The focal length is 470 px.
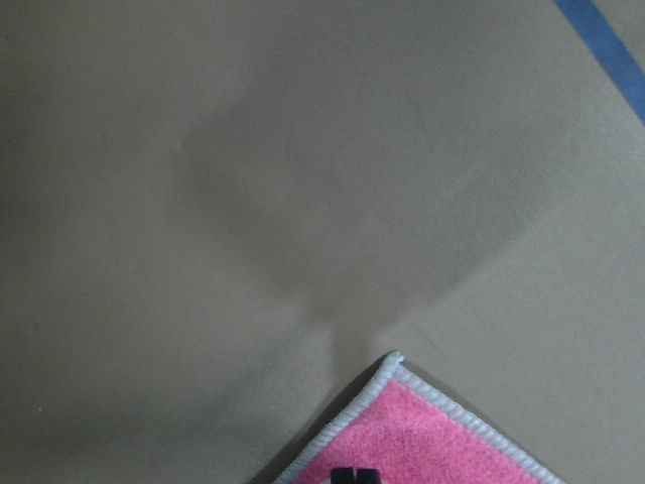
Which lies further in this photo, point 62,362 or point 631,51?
point 62,362

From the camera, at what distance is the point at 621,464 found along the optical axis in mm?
196

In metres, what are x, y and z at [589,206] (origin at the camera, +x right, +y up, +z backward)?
(0.100, 0.015, -0.176)

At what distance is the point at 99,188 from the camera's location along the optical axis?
7.03 inches

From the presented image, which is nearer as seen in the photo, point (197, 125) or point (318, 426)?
point (197, 125)

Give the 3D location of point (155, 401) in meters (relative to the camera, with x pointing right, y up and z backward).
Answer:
(-0.070, -0.066, -0.196)

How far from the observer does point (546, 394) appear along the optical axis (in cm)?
19.1

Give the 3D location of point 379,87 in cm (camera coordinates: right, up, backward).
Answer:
(2.0, 5.7, -17.0)

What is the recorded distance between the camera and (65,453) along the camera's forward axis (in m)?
0.201

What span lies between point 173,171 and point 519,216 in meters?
0.132

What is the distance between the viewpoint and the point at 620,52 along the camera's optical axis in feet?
0.542

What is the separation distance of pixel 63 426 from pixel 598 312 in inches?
8.84

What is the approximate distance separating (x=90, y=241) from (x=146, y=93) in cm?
6.1

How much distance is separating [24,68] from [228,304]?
0.115 meters

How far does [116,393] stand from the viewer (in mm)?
195

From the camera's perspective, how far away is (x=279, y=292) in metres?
0.185

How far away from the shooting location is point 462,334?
0.613 feet

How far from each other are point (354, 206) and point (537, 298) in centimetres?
8.1

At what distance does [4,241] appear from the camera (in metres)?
0.183

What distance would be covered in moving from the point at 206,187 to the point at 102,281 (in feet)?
0.187
